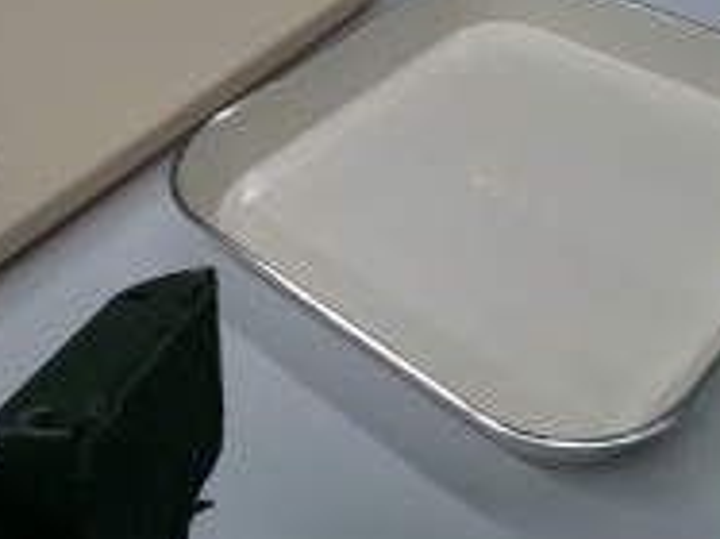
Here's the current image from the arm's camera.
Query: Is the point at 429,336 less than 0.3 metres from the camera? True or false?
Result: true
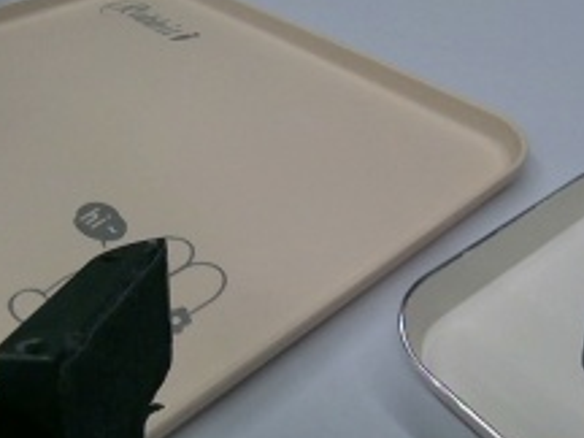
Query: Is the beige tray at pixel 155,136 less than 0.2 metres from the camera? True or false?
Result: false
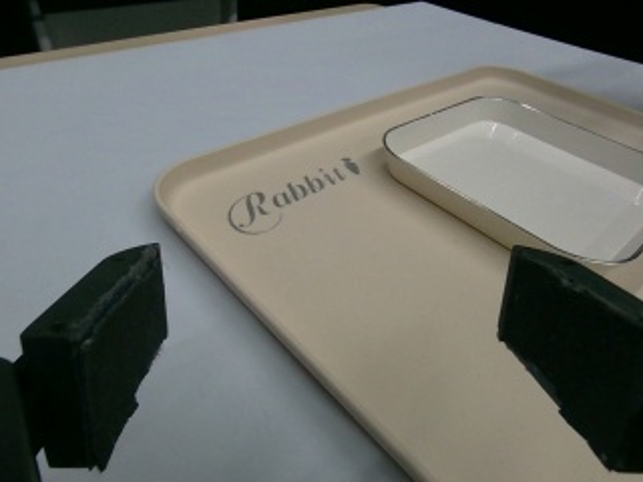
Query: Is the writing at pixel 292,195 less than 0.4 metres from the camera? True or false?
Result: true
